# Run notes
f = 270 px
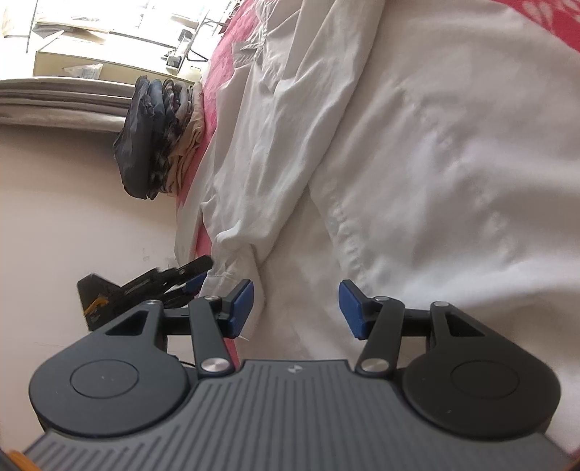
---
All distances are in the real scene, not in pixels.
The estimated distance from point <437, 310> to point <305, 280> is 7 inches.
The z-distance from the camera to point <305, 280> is 10 inches.
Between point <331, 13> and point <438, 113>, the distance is 7 inches.
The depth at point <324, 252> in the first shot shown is 9 inches.
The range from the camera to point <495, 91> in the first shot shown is 4 inches.
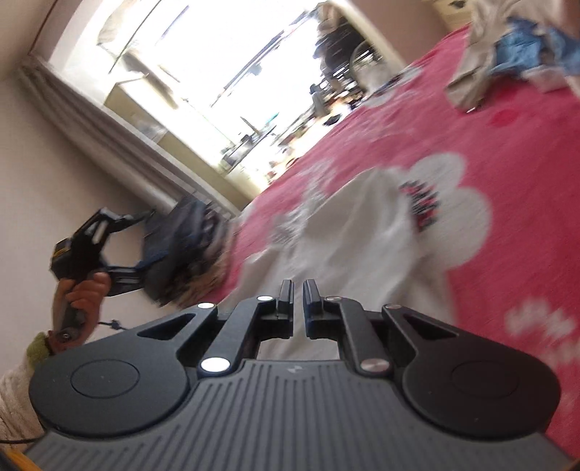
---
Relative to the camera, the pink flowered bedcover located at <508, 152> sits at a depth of 10 inches.
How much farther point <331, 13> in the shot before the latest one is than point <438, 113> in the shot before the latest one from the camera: 3 inches.
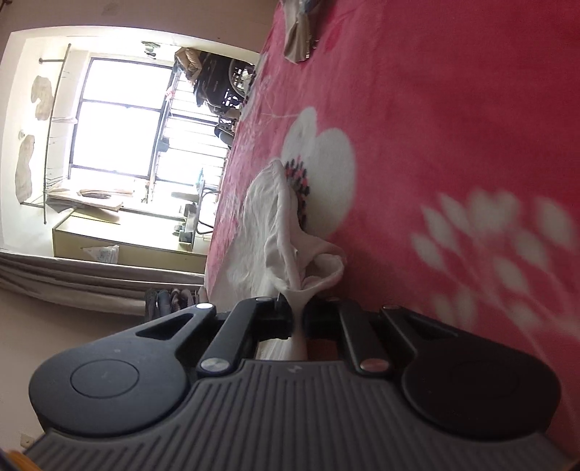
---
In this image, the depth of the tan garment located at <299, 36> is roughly 13 inches.
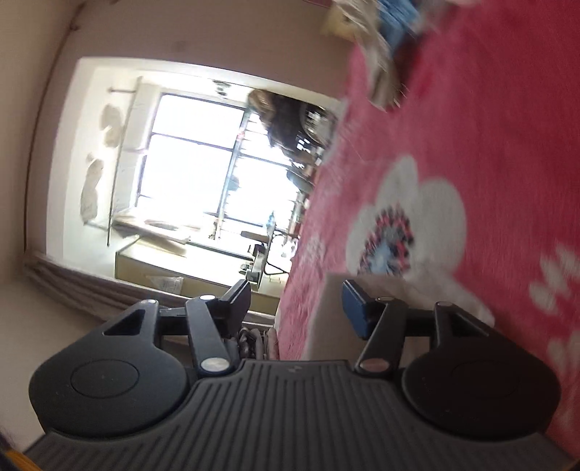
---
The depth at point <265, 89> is 70 inches.
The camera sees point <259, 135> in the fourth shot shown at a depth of 133 inches.
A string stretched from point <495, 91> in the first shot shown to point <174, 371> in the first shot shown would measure 8 inches.
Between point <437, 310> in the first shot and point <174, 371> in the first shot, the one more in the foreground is point <174, 371> in the first shot.
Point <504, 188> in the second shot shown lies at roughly 9 inches from the camera.
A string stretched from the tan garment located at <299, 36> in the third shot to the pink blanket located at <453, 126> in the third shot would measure 13 inches.
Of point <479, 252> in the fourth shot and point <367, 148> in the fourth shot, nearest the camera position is point <479, 252> in the fourth shot.
